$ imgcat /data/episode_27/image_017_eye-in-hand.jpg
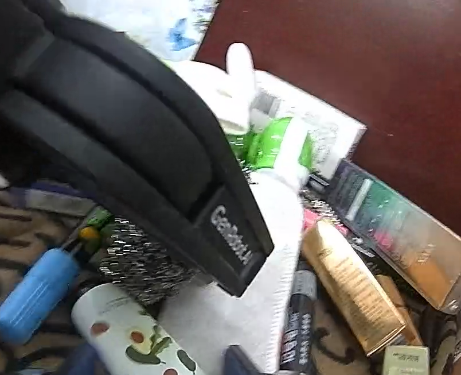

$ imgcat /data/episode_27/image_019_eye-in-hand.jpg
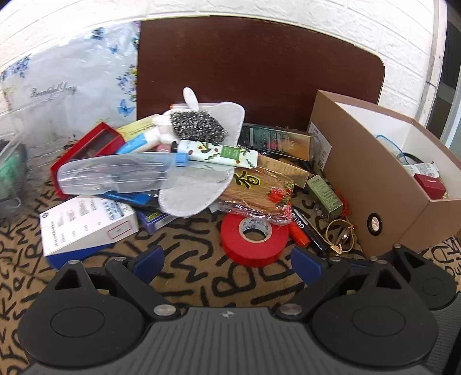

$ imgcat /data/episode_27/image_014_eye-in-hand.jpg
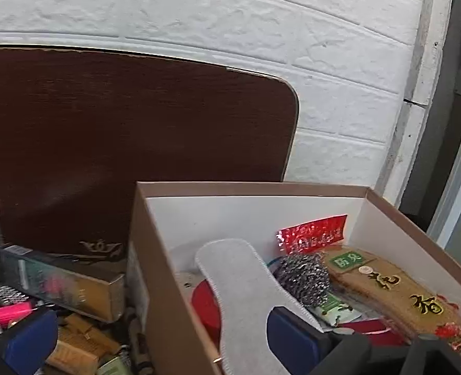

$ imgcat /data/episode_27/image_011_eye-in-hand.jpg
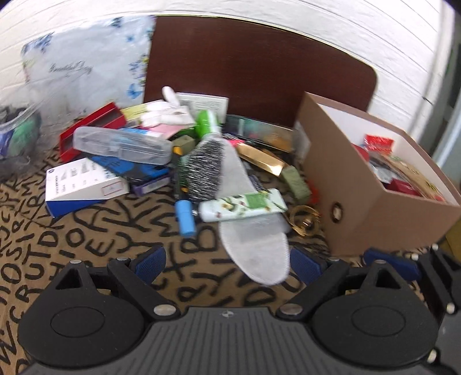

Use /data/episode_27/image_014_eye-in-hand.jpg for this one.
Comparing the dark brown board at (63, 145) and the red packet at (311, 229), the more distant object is the red packet.
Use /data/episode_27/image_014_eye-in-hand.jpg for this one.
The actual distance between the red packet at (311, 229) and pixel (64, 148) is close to 0.291 meters.
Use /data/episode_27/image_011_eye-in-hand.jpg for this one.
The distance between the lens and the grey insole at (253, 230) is 0.242 meters.
